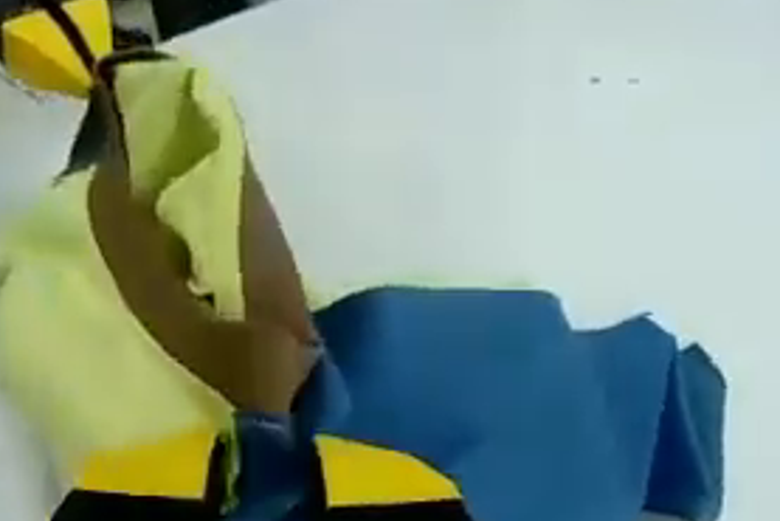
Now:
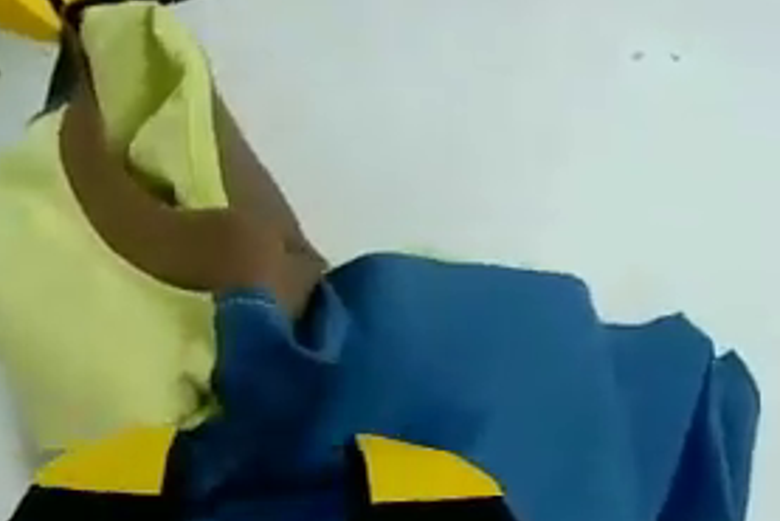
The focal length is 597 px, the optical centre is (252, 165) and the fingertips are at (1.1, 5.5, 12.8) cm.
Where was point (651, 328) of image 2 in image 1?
[619, 329]
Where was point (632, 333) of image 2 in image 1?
[601, 336]
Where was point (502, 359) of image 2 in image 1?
[484, 371]
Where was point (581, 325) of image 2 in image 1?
[554, 334]
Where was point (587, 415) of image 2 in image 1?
[565, 405]
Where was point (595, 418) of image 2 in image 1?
[573, 407]
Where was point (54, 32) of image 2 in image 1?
[85, 88]
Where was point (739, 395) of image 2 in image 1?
[704, 383]
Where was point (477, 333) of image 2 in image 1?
[459, 351]
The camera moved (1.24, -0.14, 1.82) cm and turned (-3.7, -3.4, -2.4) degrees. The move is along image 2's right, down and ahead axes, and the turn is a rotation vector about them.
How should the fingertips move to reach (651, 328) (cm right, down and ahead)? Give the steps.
Match in image 1: (619, 329)
Lens distortion: too large to triangulate
Depth by eye ≈ 18.5 cm
Right of the camera ≈ 15.2 cm
Down from the camera ≈ 6.2 cm
Offset = (right, down, depth) − fingertips = (15.2, 6.2, 18.5) − (1.1, 5.5, 12.8) = (14.1, 0.7, 5.7) cm
Between the fingers? no
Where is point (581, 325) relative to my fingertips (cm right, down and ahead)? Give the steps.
Match in image 1: (554, 334)
Lens distortion: too large to triangulate
Depth by eye ≈ 15.2 cm
Right of the camera ≈ 9.7 cm
Down from the camera ≈ 4.7 cm
Offset = (right, down, depth) − fingertips = (9.7, 4.7, 15.2) − (1.1, 5.5, 12.8) = (8.6, -0.8, 2.4) cm
Between the fingers? no
